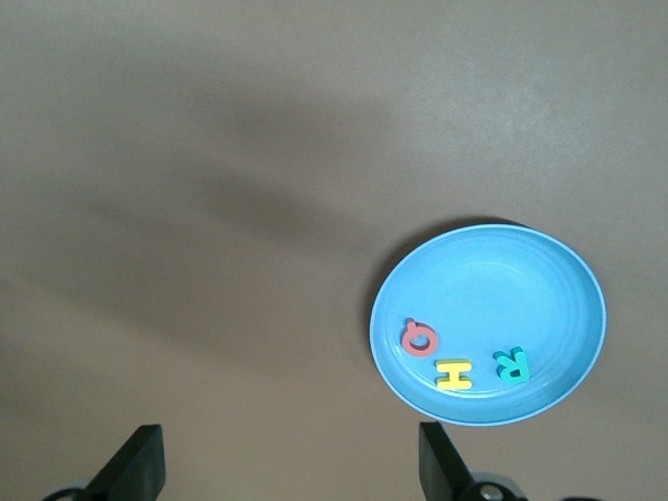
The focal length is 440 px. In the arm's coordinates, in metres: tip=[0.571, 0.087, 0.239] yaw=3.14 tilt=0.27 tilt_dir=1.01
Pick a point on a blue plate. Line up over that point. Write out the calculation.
Blue plate: at (499, 302)
Going straight down, the gripper lands at: (345, 246)
Gap right in the picture: about 0.138 m
Gap up in the picture: about -0.047 m
Picture right, in the arm's axes = (cos(yaw), sin(yaw)) = (cos(3.14), sin(3.14)) = (-1.000, 0.002)
Picture up, in the arm's axes = (-sin(yaw), cos(yaw)) = (-0.002, -1.000)
Move = gap right * picture right + gap up * picture up = 0.138 * (-1.000, 0.002) + (-0.047) * (-0.002, -1.000) = (-0.138, 0.047) m
New position = tip + move = (0.571, 0.087) + (-0.138, 0.047) = (0.433, 0.134) m
Distance to move = sqrt((-0.138)^2 + 0.047^2) = 0.146 m
Lined up already (within 0.02 m)? 0.146 >= 0.02, so no
